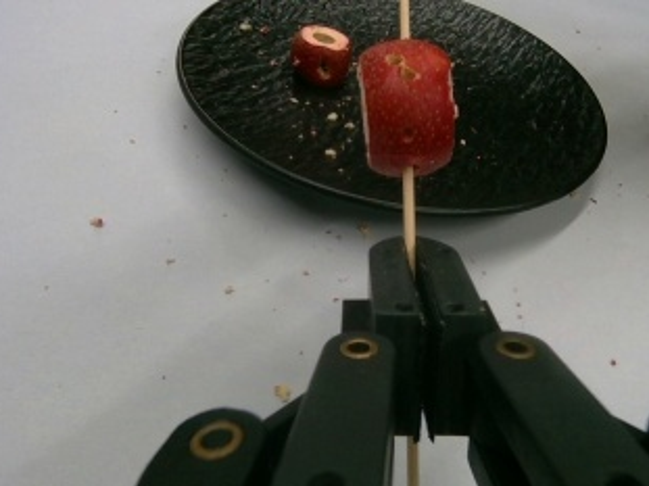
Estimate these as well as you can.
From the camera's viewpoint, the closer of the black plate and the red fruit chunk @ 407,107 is the red fruit chunk.
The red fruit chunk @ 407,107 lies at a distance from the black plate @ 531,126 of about 17 cm.
